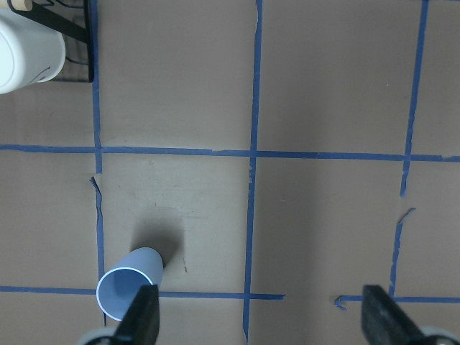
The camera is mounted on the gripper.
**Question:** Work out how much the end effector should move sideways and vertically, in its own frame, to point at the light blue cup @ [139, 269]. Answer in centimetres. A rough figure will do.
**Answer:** Left: 14 centimeters, down: 11 centimeters

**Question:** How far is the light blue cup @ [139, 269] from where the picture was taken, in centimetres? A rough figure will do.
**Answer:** 45 centimeters

